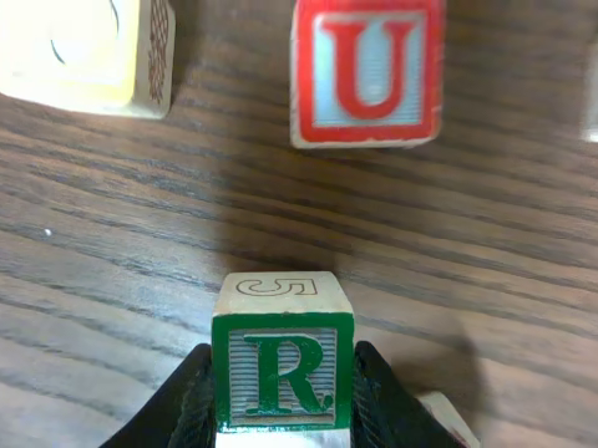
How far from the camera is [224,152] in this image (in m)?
0.12

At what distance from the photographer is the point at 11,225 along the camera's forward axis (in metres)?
0.11

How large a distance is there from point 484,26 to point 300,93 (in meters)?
0.06

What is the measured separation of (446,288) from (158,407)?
0.302ft

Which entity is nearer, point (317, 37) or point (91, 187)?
point (317, 37)

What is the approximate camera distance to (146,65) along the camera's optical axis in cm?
8.8

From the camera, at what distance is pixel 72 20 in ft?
0.26

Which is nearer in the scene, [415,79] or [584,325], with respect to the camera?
[415,79]

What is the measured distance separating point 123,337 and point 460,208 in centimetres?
10.9

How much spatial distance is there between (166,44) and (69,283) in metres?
0.07

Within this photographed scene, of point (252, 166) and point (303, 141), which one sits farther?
point (252, 166)

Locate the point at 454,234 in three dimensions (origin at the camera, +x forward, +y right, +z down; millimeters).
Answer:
(123, 46, 3)

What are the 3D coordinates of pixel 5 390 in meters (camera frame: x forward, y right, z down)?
(0.122, -0.093, 0.053)

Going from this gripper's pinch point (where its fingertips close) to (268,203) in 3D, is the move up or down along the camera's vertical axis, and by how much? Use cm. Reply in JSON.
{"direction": "up", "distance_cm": 4.0}

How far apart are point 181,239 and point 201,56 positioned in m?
0.05

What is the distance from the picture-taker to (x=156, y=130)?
0.370 ft

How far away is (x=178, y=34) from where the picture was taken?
0.359 ft

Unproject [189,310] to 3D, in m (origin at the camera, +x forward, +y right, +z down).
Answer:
(0.121, -0.033, 0.026)

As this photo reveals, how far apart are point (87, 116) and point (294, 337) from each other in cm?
8.5

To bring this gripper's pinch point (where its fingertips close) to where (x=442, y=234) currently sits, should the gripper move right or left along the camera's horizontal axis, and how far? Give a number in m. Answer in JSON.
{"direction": "right", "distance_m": 0.049}

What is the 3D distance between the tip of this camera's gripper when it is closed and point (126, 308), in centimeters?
5.3

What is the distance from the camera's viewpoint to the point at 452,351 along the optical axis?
12.9 cm

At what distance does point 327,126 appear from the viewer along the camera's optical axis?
0.283 ft

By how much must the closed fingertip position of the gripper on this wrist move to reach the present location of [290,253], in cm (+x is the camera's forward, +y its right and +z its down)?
(2.6, 0.4, -2.5)

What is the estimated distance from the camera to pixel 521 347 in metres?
0.13
